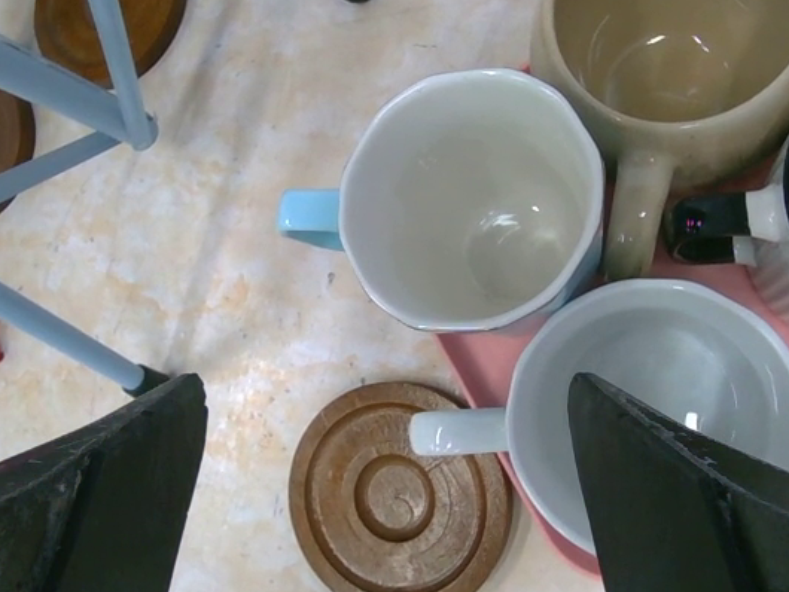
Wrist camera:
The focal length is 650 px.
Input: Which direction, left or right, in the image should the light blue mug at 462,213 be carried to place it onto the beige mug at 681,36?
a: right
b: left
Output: a
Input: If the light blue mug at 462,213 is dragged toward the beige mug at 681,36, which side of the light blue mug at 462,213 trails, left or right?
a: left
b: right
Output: a
